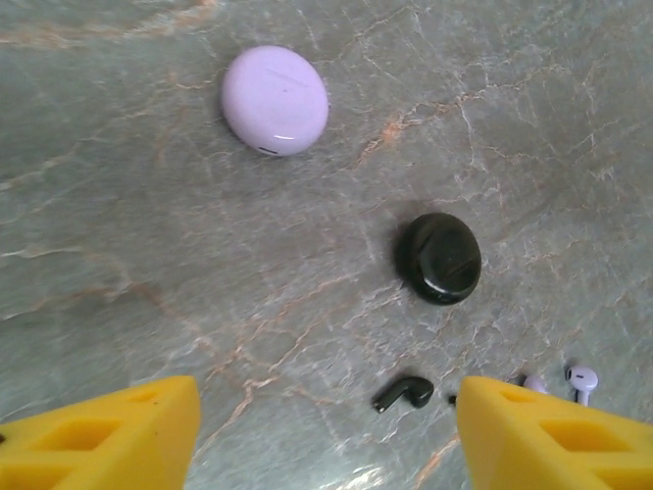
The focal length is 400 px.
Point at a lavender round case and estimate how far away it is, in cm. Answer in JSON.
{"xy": [275, 101], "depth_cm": 17.3}
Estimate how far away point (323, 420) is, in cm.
18.5
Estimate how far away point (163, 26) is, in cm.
17.7
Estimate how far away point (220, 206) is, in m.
0.18
